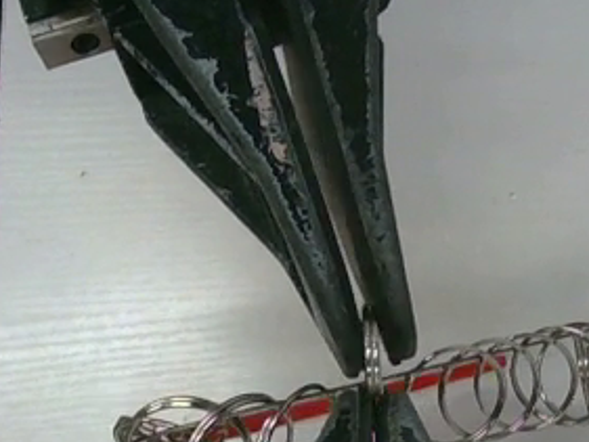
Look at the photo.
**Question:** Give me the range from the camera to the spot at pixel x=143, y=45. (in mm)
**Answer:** approx. 154 millimetres

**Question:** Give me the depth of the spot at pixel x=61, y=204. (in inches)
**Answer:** approx. 12.2 inches

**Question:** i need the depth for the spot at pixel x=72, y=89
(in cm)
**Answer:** approx. 32.7 centimetres

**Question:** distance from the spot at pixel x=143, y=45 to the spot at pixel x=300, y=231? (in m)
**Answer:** approx. 0.047 metres

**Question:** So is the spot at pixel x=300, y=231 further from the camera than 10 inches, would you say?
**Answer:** no

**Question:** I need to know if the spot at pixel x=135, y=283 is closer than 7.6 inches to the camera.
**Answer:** no

